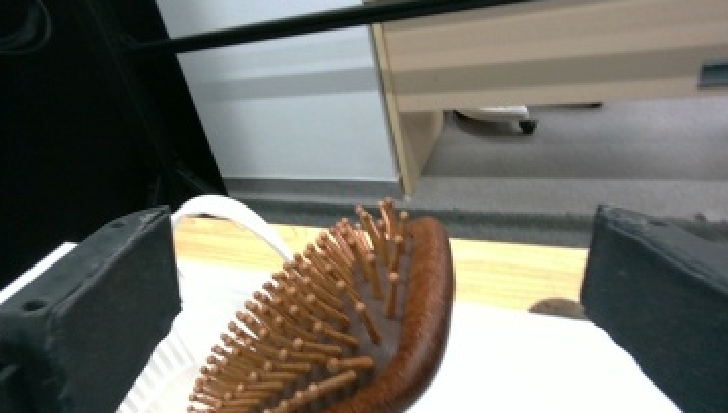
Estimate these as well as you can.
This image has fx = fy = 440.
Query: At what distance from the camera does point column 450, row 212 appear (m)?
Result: 1.45 m
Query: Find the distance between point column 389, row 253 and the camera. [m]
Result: 0.14 m
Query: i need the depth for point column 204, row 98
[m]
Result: 1.61 m
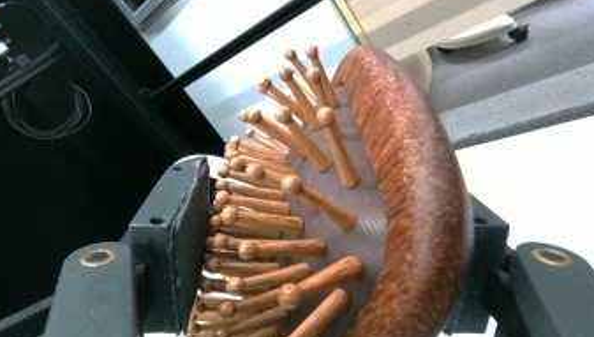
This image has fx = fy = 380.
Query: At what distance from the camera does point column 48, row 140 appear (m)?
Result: 1.23 m
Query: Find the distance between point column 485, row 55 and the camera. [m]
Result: 1.62 m
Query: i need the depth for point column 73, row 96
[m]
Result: 1.30 m
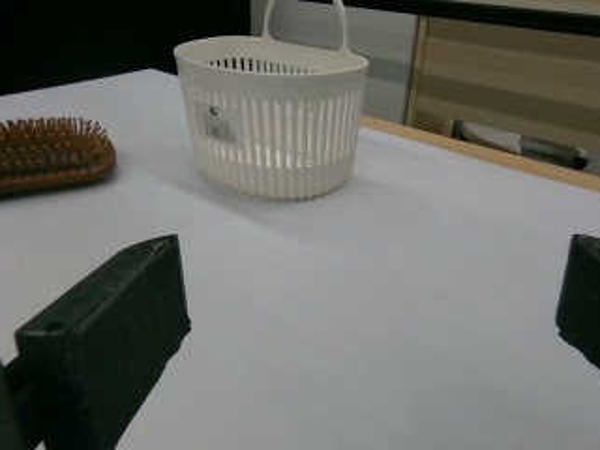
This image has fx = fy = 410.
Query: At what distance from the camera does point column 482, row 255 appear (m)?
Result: 0.27 m
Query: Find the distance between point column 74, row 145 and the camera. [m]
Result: 0.36 m
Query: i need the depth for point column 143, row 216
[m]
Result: 0.31 m
